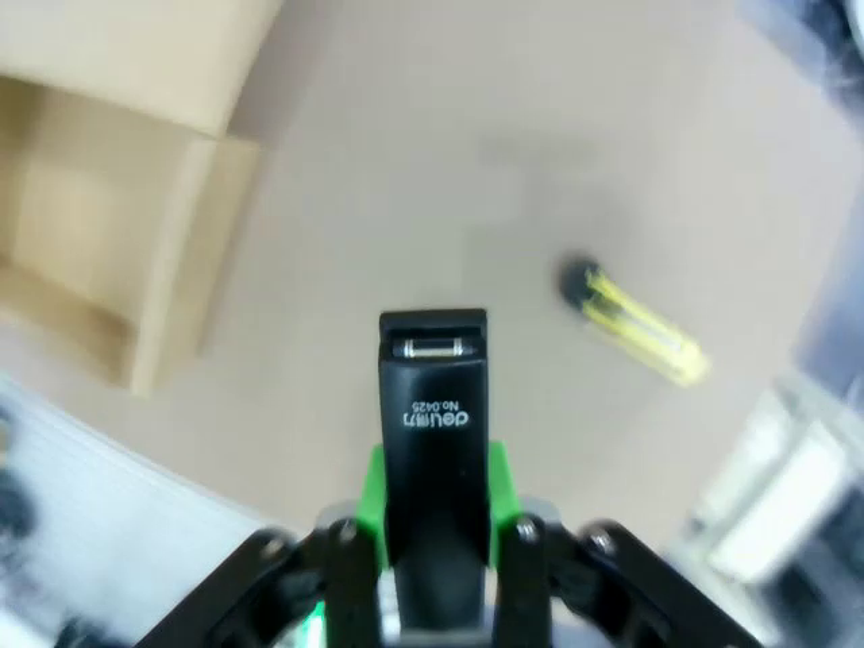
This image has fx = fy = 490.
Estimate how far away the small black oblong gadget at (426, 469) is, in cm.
12.1
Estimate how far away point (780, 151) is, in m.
0.33
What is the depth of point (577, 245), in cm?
35.3
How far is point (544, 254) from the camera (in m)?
0.35
